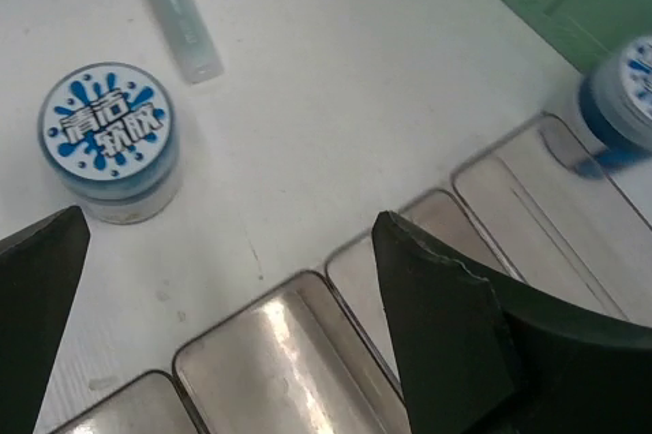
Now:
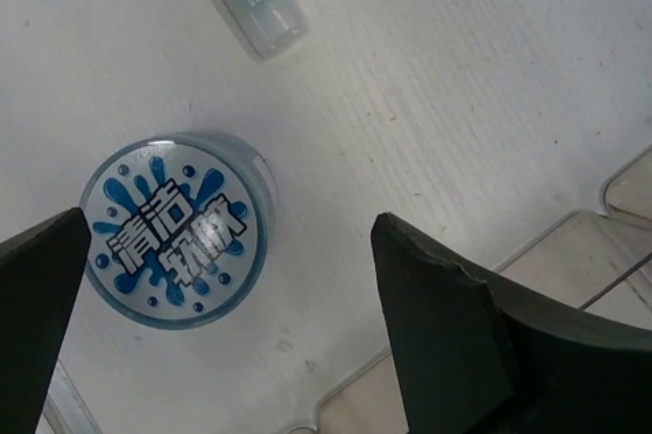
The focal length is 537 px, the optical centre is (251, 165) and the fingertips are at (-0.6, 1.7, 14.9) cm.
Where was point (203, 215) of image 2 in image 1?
[133, 113]
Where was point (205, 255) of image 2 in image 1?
[128, 139]
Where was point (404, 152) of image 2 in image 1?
[278, 161]
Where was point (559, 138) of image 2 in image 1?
[382, 169]
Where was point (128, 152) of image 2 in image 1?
[93, 67]
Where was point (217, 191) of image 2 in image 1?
[147, 100]
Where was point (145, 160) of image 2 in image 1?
[103, 73]
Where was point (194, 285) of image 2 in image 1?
[115, 158]
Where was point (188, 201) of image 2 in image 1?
[126, 103]
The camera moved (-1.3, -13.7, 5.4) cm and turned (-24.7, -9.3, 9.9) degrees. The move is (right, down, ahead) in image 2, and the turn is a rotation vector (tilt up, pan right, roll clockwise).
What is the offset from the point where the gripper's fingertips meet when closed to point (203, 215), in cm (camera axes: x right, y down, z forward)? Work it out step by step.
Match in image 1: (133, 113)
Lens distortion: small
With the camera's turn undone = (133, 113) rotated by (24.7, 9.3, -9.9) degrees = (183, -125)
Disparity in y = -125 - 215 = -340 px
Pixels from centre = -125 - 165 = -290 px
Depth = (focal length · move down - pixels from centre · move ahead) / disparity = (537 · (-13.7) - (-290) · 5.4) / (-340) = (-7356.9 - (-1566)) / (-340) = -5790.9 / (-340) = 17.0 cm
Right of the camera = (x - centre x) · depth / focal length = (203 - 251) · 17.0 / 537 = -1.5 cm
Down from the camera = (y - centre y) · depth / focal length = (215 - 165) · 17.0 / 537 = 1.6 cm
From the fingertips = (right, down, depth) - fingertips = (-1.5, 1.6, 17.0) - (-0.6, 1.7, 14.9) = (-0.9, -0.1, 2.1) cm
If I closed now, would that point be between the fingertips? maybe
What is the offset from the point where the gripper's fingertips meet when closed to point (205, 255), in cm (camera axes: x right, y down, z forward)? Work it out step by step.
Match in image 1: (128, 139)
Lens distortion: small
With the camera's turn undone = (128, 139) rotated by (24.7, 9.3, -9.9) degrees = (185, -92)
Disparity in y = -92 - 255 = -347 px
Pixels from centre = -92 - 165 = -257 px
Depth = (focal length · move down - pixels from centre · move ahead) / disparity = (537 · (-13.7) - (-257) · 5.4) / (-347) = (-7356.9 - (-1387.8)) / (-347) = -5969.1 / (-347) = 17.2 cm
Right of the camera = (x - centre x) · depth / focal length = (205 - 251) · 17.2 / 537 = -1.5 cm
Down from the camera = (y - centre y) · depth / focal length = (255 - 165) · 17.2 / 537 = 2.9 cm
From the fingertips = (right, down, depth) - fingertips = (-1.5, 2.9, 17.2) - (-0.6, 1.7, 14.9) = (-0.9, 1.2, 2.3) cm
If I closed now, would that point be between the fingertips? no
